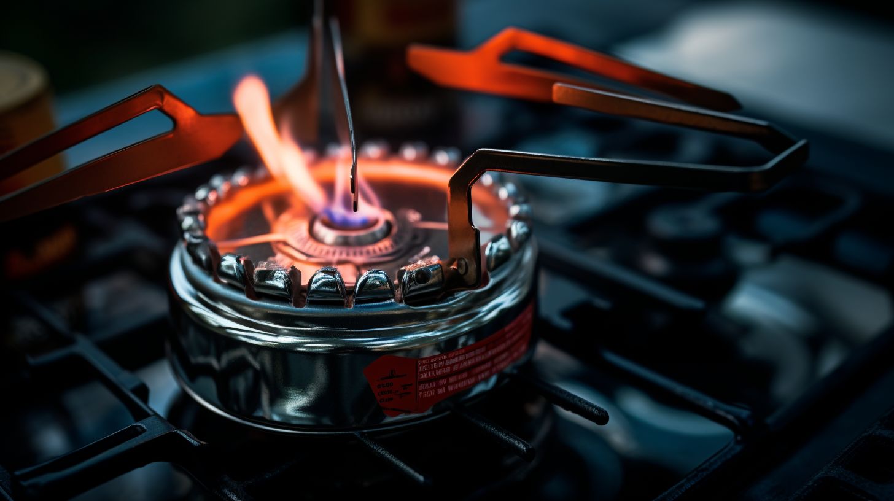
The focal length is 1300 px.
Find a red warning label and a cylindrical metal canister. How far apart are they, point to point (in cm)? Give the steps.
Red warning label: pixel (445, 369), depth ≈ 38.4 cm
Cylindrical metal canister: pixel (345, 302), depth ≈ 37.3 cm
Difference across the image ≈ 3.5 cm
Depth difference = 38.4 − 37.3 = 1.1 cm
Straight-line distance = √(difference across the image² + depth difference²) = √(3.5² + 1.1²) = 3.7 cm
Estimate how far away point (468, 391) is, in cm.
39.3
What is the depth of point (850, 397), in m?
0.42
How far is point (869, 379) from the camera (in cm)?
43.3
